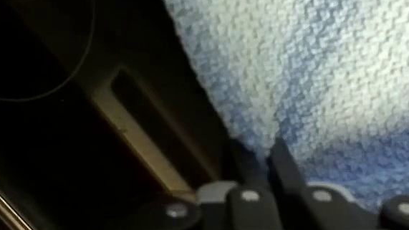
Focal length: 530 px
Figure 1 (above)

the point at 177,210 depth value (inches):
4.7
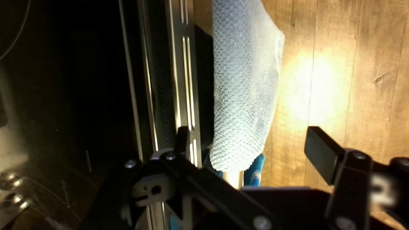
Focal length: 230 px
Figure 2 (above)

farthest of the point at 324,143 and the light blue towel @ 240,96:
light blue towel @ 240,96
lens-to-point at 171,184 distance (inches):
4.2
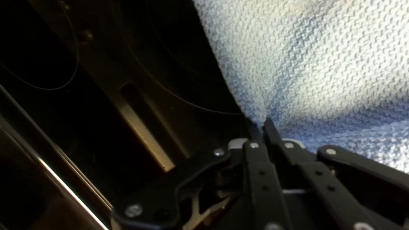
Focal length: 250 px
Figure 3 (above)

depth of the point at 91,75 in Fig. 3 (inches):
19.4
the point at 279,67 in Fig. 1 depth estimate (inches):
7.4
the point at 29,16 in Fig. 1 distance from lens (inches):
14.4
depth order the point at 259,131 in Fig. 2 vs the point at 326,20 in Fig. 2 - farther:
point at 326,20 in Fig. 2
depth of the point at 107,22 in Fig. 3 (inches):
21.9
